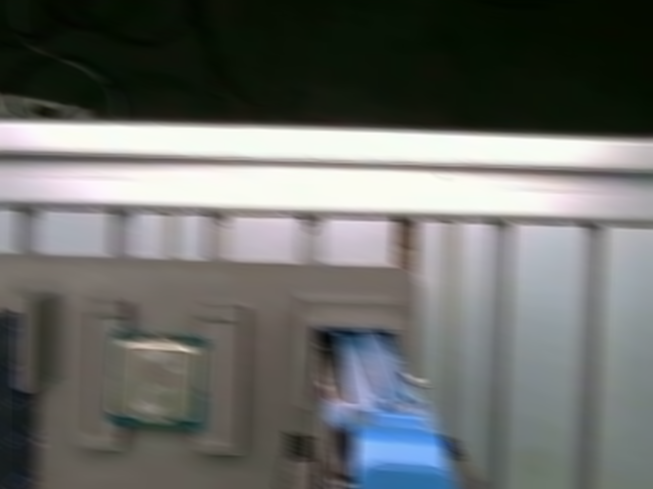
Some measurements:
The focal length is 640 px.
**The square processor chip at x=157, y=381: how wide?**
Around 1.4 inches

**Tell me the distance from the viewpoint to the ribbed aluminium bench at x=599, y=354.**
Around 10.7 inches

